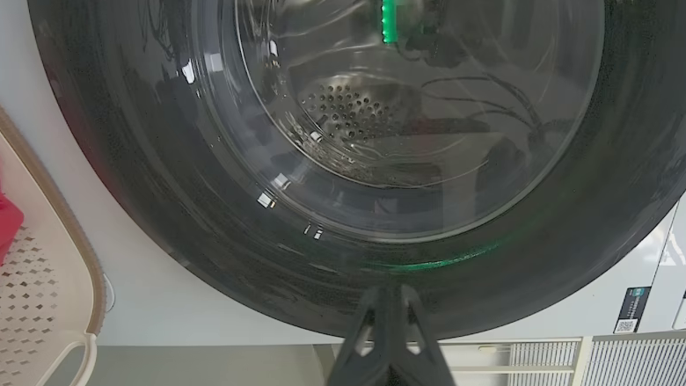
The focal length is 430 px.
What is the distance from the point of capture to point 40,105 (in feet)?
1.432

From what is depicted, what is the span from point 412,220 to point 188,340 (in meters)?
0.293

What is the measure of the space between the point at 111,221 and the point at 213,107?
164 mm

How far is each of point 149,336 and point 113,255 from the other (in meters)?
0.107

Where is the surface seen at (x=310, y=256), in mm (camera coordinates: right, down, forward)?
(-31, 63, 424)

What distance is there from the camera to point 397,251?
0.437 m

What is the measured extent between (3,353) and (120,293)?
12.7 centimetres

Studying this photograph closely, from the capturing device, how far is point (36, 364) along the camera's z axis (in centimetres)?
44.7

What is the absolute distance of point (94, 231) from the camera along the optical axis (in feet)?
1.536

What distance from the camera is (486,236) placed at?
1.369ft

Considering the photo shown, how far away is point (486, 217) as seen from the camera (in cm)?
41.8

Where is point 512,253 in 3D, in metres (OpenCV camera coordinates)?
(0.166, 0.059, 0.402)

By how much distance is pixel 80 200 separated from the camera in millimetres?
456

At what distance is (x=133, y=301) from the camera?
49.2 cm

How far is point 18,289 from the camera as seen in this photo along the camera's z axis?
1.568ft

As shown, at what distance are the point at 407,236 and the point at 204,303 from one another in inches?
9.20

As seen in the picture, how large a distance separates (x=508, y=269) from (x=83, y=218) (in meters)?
0.435

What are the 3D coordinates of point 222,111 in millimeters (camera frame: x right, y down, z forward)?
(-109, -74, 423)
